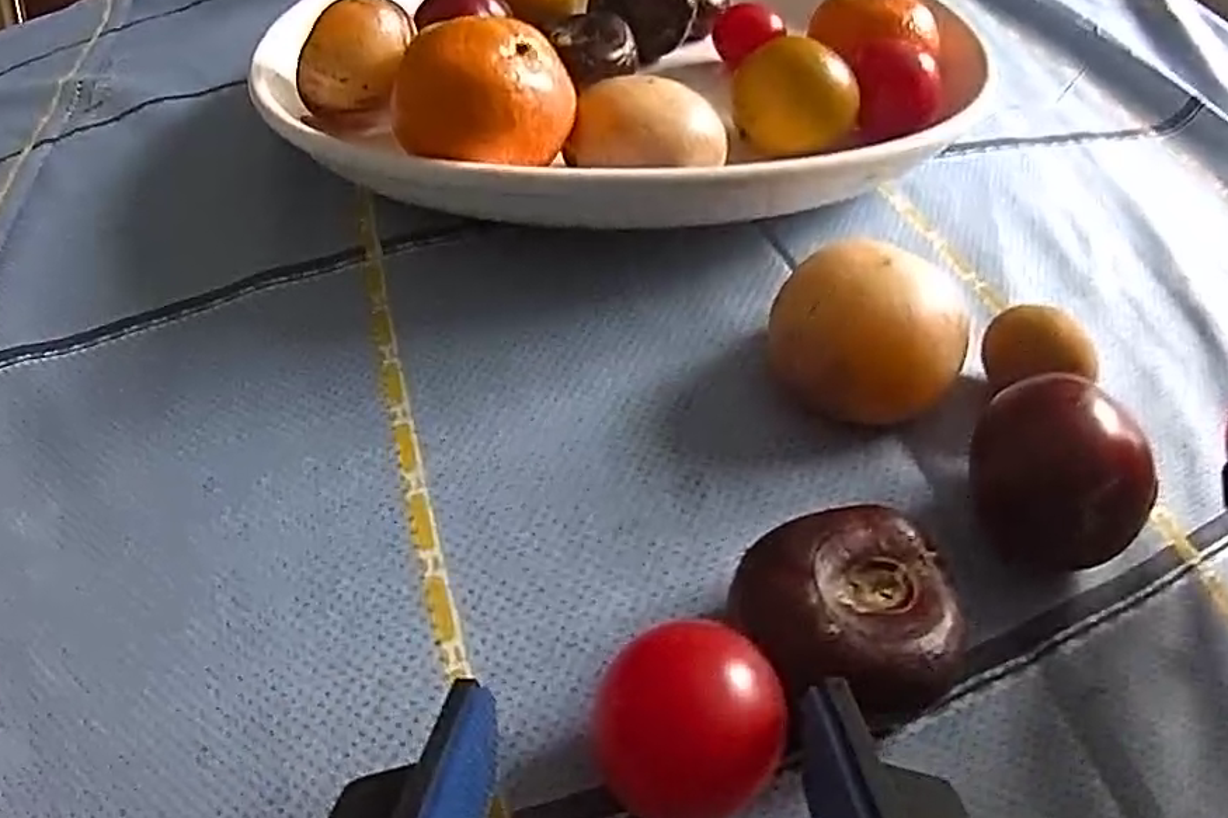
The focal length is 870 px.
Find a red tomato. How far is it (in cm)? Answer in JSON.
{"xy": [693, 716], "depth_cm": 11.9}
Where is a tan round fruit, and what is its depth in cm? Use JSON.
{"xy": [865, 329], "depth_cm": 17.3}
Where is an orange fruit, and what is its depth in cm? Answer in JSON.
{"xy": [483, 89], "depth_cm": 18.5}
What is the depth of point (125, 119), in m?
0.301
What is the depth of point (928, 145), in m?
0.208
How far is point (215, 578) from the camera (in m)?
0.162
